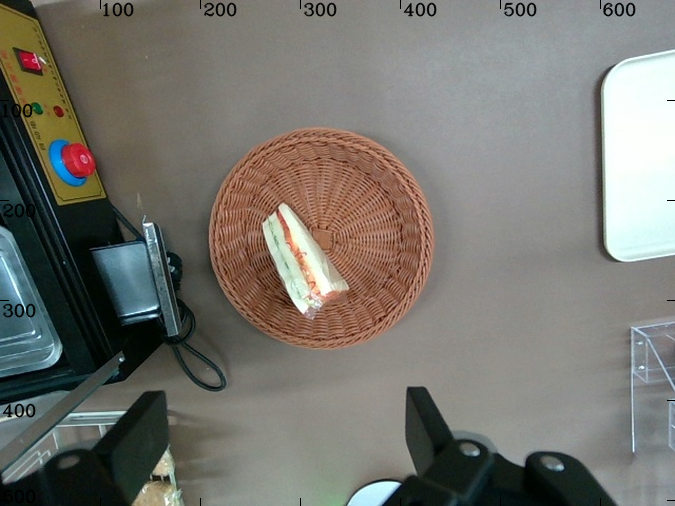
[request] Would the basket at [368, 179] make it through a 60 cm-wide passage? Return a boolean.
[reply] true
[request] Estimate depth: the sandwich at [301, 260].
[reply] ~49.9 cm
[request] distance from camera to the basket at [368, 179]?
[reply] ~55.3 cm
